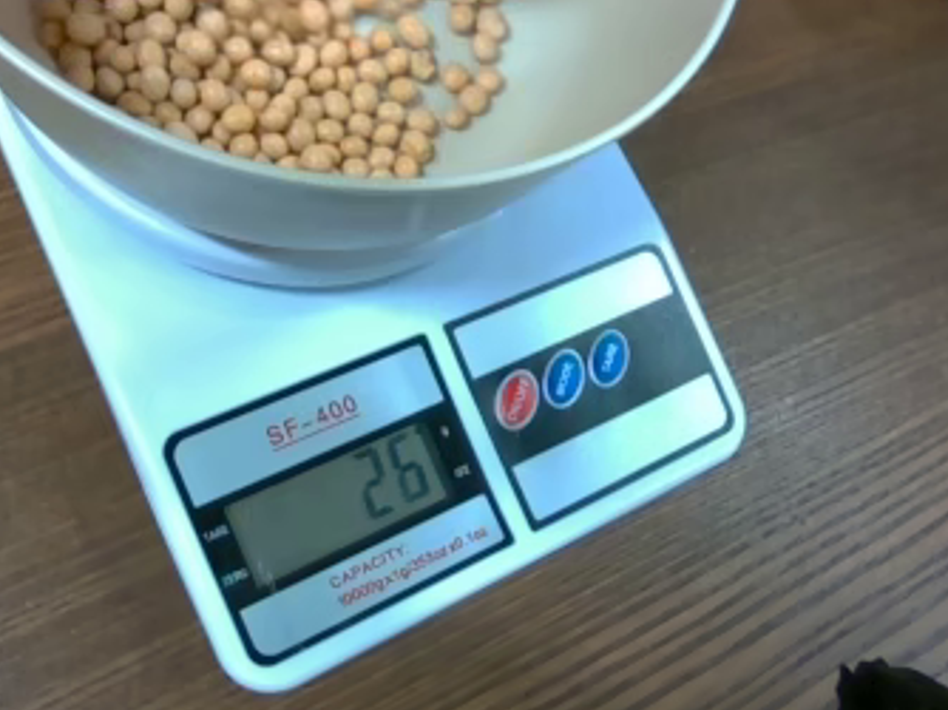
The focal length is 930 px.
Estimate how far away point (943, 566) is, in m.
0.271
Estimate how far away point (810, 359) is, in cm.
28.0
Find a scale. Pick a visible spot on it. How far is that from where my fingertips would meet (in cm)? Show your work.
Where the fingertips would meet: at (426, 706), depth ≈ 9.5 cm
Scale: at (398, 416), depth ≈ 22.2 cm
Forward = object depth - fingertip depth = 22.2 - 9.5 = 12.7 cm
Right of the fingertips ≈ -0.8 cm
Down from the fingertips ≈ -2.5 cm
Distance = √(forward² + right² + down²) = √(12.7² + (-0.8)² + (-2.5)²) = 13.0 cm
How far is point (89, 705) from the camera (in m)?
0.205
